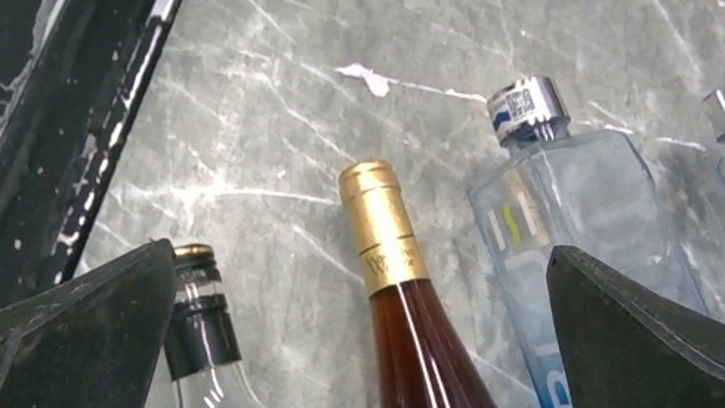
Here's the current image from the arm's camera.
Checking: how far is the gold cap at pixel (389, 252) from my camera right now?
=> 28.7cm
What does the gold cap at pixel (389, 252) measure across?
=> 2.7cm
How long is the gold cap at pixel (389, 252) in reality?
=> 5.9cm
